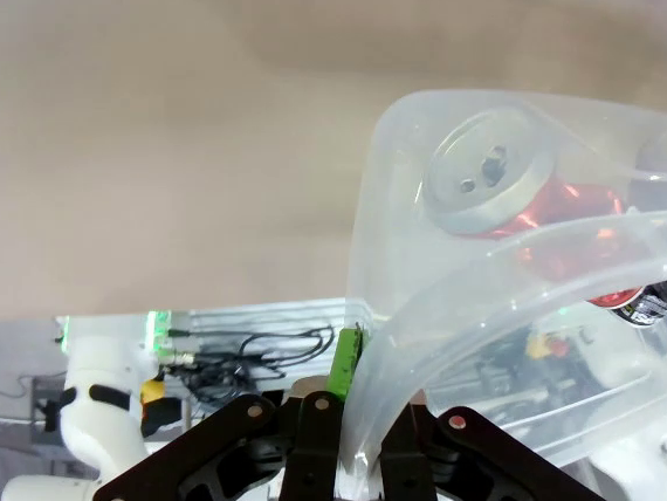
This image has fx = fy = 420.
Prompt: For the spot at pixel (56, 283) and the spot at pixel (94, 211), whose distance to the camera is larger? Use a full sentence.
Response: Of the two, the spot at pixel (56, 283) and the spot at pixel (94, 211), the farther is the spot at pixel (56, 283).

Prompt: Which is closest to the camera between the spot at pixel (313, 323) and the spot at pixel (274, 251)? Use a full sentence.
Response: Measured from the camera, the closer of the spot at pixel (313, 323) and the spot at pixel (274, 251) is the spot at pixel (274, 251).

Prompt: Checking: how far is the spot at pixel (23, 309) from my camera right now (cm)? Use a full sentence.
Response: From the lens, the spot at pixel (23, 309) is about 39 cm away.

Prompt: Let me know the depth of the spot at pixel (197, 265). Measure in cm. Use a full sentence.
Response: The distance from the camera to the spot at pixel (197, 265) is 39 cm.

